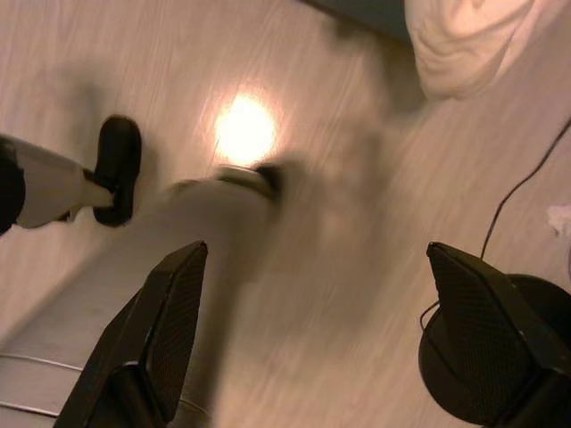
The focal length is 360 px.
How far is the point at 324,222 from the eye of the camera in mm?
634

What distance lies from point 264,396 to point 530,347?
715 mm

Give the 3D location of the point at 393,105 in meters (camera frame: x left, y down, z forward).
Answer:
(-0.183, -0.173, 0.608)

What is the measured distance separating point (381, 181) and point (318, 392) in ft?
1.379

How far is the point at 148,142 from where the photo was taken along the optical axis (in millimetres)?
606

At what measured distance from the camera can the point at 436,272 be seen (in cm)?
11.3

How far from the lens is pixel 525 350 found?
2.69 inches

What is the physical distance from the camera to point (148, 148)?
60.7 centimetres

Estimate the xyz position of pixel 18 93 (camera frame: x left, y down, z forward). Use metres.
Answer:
(0.439, -0.190, 0.596)

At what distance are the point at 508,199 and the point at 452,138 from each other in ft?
0.488

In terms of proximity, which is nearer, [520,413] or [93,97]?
[520,413]

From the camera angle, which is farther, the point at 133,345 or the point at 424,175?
the point at 424,175

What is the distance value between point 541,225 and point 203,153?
2.000 ft

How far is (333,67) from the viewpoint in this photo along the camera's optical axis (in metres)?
0.593

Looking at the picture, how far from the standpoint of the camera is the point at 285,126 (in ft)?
1.962

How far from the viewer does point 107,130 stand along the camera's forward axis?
0.583 meters

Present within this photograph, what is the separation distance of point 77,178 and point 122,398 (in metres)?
0.474

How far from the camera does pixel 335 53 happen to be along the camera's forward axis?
59.1 centimetres

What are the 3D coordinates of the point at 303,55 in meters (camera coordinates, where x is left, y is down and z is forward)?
(-0.031, -0.247, 0.584)

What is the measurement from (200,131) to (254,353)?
415 millimetres

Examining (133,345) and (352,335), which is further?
(352,335)
